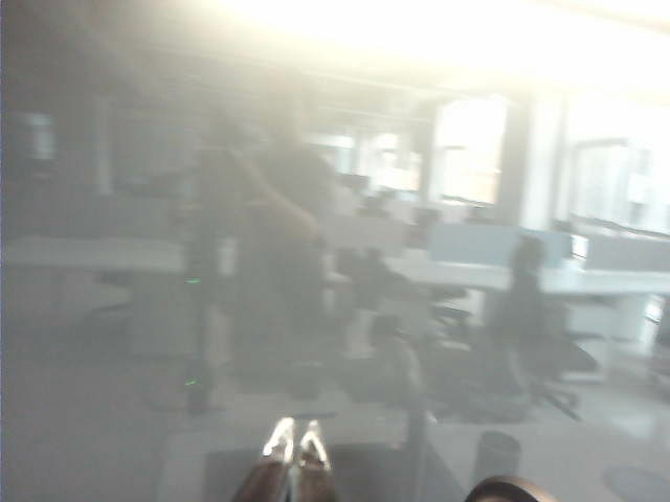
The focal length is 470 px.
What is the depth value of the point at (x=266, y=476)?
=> 8.1 cm
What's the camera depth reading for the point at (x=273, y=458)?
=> 8.5 cm
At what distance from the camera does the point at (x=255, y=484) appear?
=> 7.9 cm
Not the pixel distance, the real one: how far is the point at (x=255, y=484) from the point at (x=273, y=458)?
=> 0.6 cm
